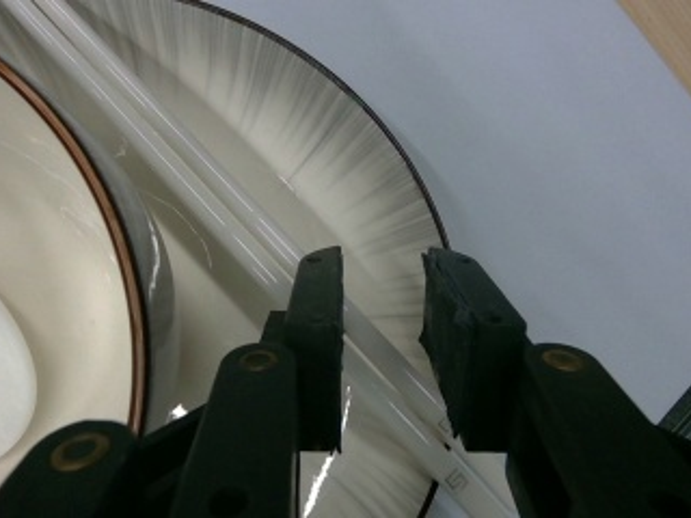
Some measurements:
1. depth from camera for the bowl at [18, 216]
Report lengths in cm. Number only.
9.6
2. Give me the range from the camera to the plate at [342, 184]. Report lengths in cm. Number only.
11.1
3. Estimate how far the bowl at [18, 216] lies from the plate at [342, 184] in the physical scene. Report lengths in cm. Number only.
6.9
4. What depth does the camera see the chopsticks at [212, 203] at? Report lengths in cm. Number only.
9.5
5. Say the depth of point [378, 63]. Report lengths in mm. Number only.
153
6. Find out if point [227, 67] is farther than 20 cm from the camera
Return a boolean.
False
